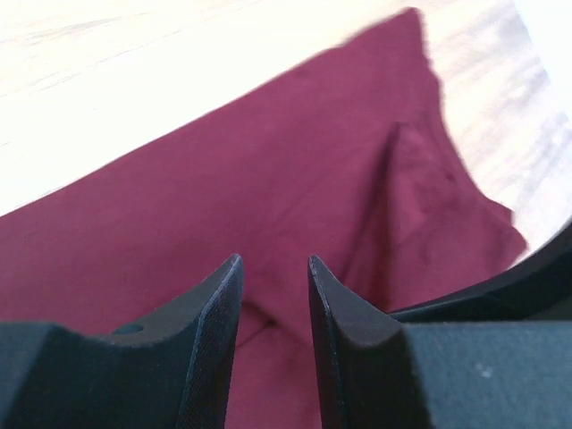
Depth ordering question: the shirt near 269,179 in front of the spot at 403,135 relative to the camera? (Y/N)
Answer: Y
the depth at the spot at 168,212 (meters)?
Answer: 0.205 m
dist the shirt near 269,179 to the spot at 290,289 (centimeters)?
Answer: 7.4 cm
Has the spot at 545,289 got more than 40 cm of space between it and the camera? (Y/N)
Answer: N
